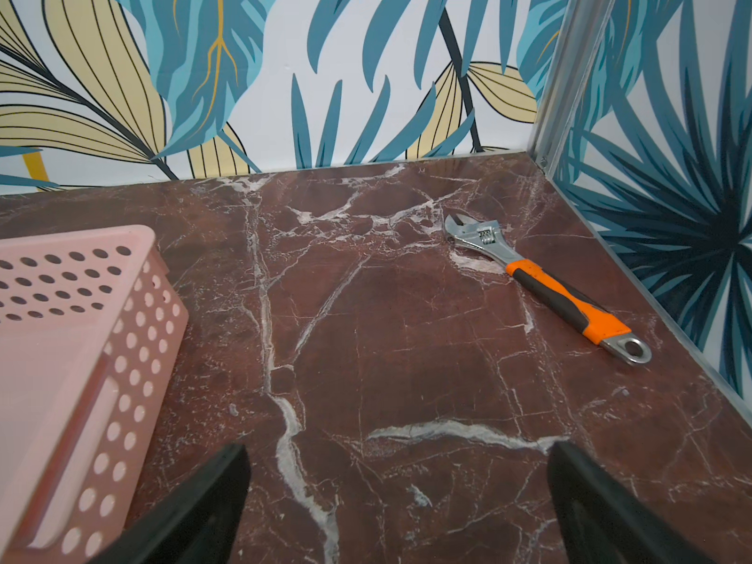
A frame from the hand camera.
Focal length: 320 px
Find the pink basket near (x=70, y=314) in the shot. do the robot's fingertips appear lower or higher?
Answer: lower
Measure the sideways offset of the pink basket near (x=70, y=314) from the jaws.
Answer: left 0.26m
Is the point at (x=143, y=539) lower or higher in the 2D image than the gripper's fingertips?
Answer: lower
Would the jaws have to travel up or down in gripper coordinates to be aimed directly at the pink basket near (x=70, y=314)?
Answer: down
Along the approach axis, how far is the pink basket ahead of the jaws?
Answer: 0.14m
